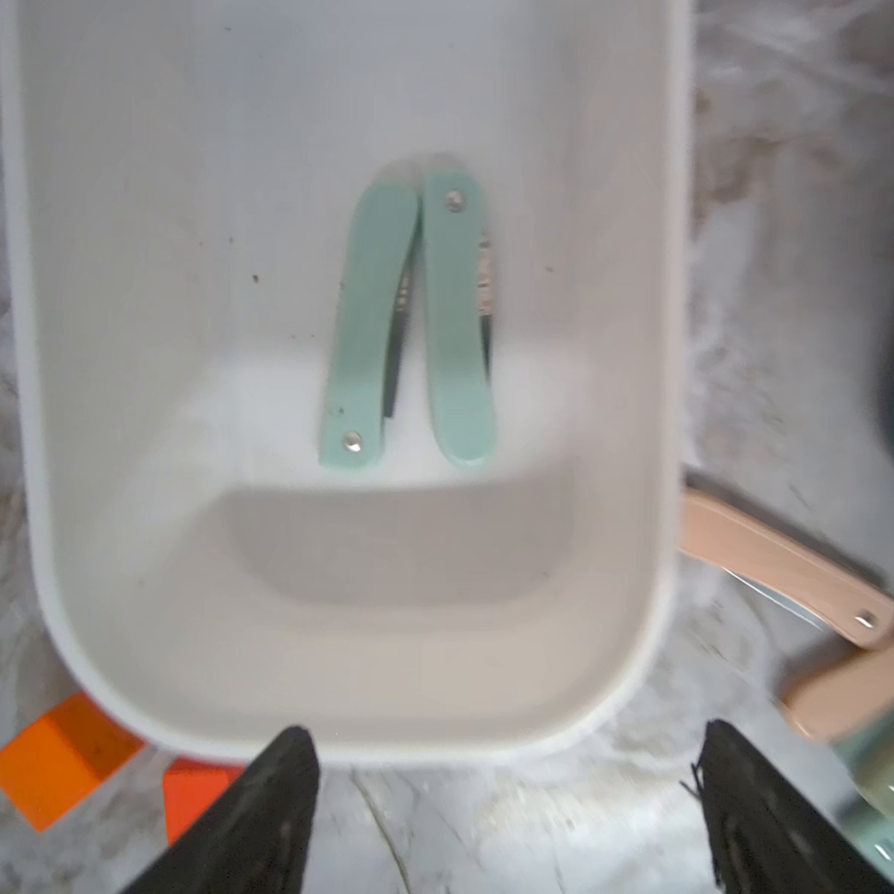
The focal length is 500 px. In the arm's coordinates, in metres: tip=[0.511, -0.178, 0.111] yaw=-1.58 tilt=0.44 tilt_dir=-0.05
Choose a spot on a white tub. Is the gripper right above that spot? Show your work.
White tub: at (430, 609)
Going straight down, the gripper lands at: (504, 595)
Offset right in the picture ≈ -0.028 m
Offset up in the picture ≈ -0.005 m
Picture right, in the arm's axes = (cos(yaw), sin(yaw)) = (cos(-1.58), sin(-1.58)) = (-0.009, -1.000)
Picture up, in the arm's axes = (-sin(yaw), cos(yaw)) = (1.000, -0.009)
Move = offset right × picture right + offset up × picture up = -0.028 × (-0.009, -1.000) + (-0.005) × (1.000, -0.009) = (-0.005, 0.028) m
Goal = tip + move = (0.511, -0.178) + (-0.005, 0.028) = (0.506, -0.150) m
Distance to move = √((-0.005)² + 0.028²) = 0.028 m
Lined up (within 0.02 m)? 0.028 ≥ 0.02, so no
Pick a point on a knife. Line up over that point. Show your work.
Knife: at (778, 566)
Going straight down, the gripper lands at: (504, 595)
Offset right in the picture ≈ 0.100 m
Offset up in the picture ≈ 0.012 m
Picture right, in the arm's axes = (cos(yaw), sin(yaw)) = (cos(-1.58), sin(-1.58)) = (-0.009, -1.000)
Picture up, in the arm's axes = (-sin(yaw), cos(yaw)) = (1.000, -0.009)
Move = offset right × picture right + offset up × picture up = 0.100 × (-0.009, -1.000) + 0.012 × (1.000, -0.009) = (0.011, -0.100) m
Goal = tip + move = (0.511, -0.178) + (0.011, -0.100) = (0.522, -0.278) m
Distance to move = √(0.011² + (-0.100)²) = 0.101 m
Lined up to begin with (within 0.02 m)? 0.101 ≥ 0.02, so no
